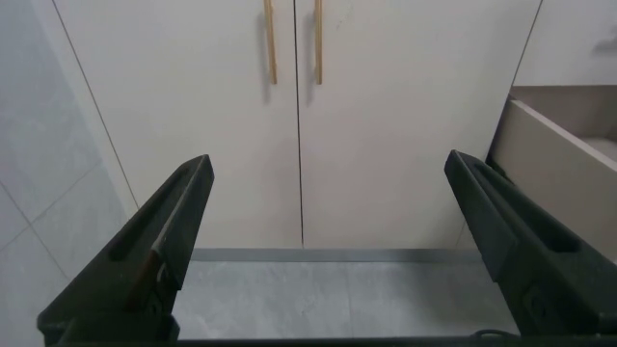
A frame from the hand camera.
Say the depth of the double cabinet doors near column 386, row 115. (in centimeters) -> about 59 cm
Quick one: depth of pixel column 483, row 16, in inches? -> about 19 in
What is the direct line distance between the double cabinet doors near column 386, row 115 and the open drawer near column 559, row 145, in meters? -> about 0.27 m
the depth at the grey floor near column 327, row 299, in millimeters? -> about 809 mm
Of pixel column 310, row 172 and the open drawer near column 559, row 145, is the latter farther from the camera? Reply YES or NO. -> NO
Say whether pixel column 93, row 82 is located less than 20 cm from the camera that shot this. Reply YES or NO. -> NO
